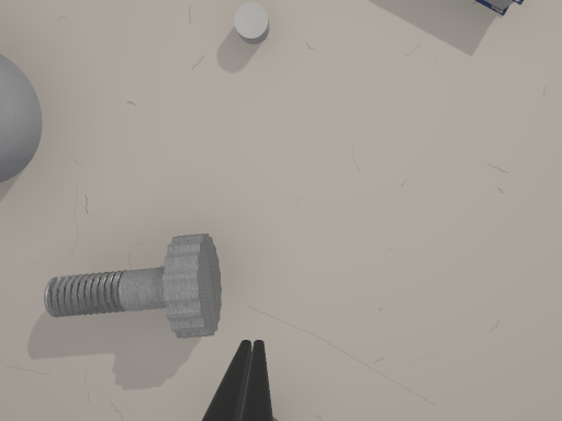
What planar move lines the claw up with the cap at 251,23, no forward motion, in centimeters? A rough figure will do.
Shift 0cm left and 14cm up.
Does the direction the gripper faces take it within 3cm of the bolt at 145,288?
no
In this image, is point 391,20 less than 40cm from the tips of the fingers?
yes
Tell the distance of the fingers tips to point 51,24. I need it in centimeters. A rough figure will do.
Something like 19cm.
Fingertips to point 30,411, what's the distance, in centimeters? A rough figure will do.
17cm.
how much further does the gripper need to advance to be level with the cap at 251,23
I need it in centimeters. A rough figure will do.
The cap at 251,23: 5cm.
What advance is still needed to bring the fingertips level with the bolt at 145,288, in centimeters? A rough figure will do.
I'd say 4cm.
